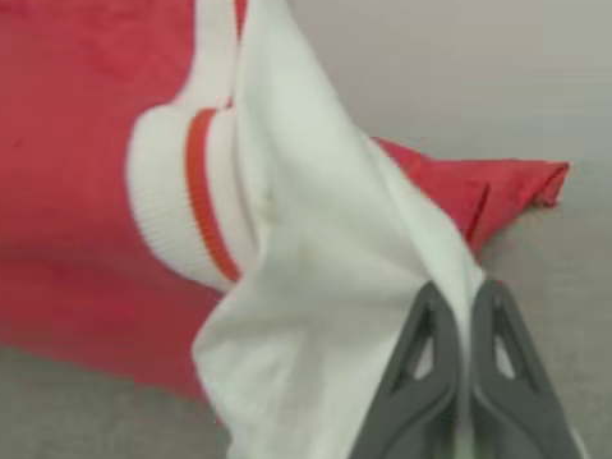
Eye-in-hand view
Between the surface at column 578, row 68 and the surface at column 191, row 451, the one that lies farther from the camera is the surface at column 578, row 68.
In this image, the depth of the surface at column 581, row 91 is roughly 36.6 cm.
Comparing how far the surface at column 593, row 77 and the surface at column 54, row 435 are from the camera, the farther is the surface at column 593, row 77.
